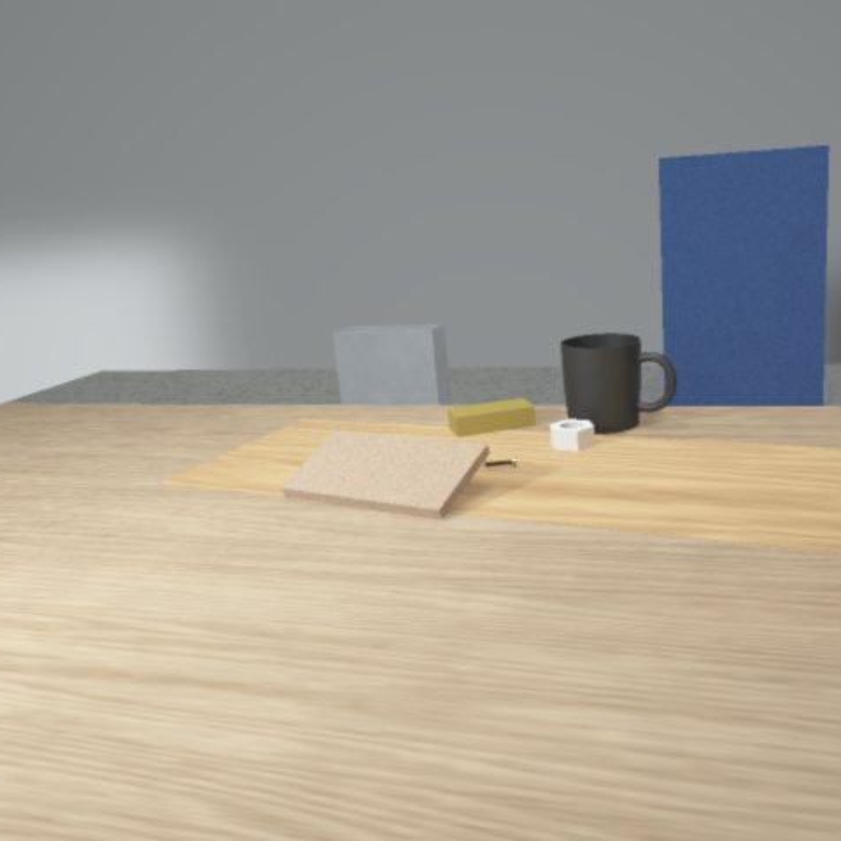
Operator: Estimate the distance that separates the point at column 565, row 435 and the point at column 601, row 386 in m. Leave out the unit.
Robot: 0.071
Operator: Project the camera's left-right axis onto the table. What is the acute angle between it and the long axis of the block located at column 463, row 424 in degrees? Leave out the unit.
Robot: 11
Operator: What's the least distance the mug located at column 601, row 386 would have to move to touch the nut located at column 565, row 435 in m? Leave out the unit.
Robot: 0.018
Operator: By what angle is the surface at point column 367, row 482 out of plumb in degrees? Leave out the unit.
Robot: 69
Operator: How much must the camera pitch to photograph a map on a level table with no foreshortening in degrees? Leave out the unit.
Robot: 75
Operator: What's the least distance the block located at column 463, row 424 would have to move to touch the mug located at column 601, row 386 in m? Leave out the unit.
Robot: 0.034
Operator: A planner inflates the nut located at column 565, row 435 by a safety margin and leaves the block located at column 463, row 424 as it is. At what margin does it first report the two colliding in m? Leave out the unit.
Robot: 0.064
